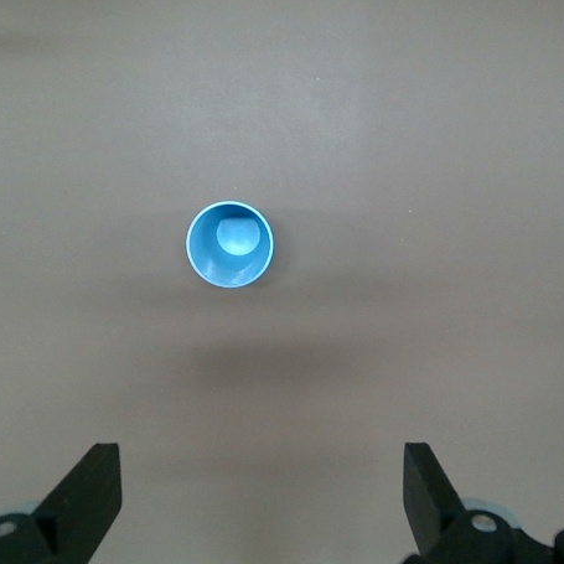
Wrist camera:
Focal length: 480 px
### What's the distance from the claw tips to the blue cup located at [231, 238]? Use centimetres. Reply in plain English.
Straight-line range from the fingertips to the blue cup located at [231, 238]: 38.9 cm.

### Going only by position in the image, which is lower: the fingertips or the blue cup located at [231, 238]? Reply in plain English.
In the image, the fingertips appear lower than the blue cup located at [231, 238].

